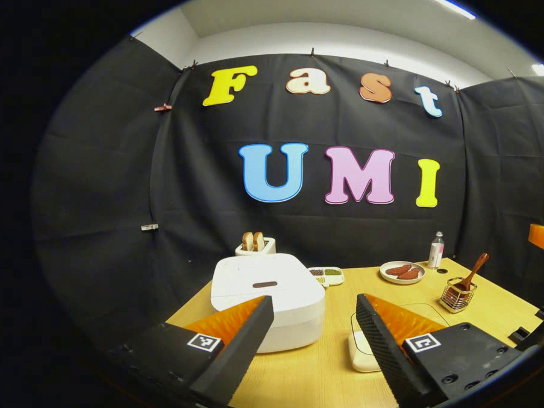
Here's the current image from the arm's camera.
Q: Work out how far point (199,240) is from the small divided dish @ (328,275). Tell me briefly. Write none for anything that's not in the picture.
A: Looks like 65.9 centimeters.
Q: Camera-to-point (189,87) range? Tell me briefly.
A: The camera is 92.8 centimeters from point (189,87).
Q: what is distance of the small bottle to the camera
Tell me briefly. Write none for anything that's not in the picture.
A: About 59.7 centimeters from the camera.
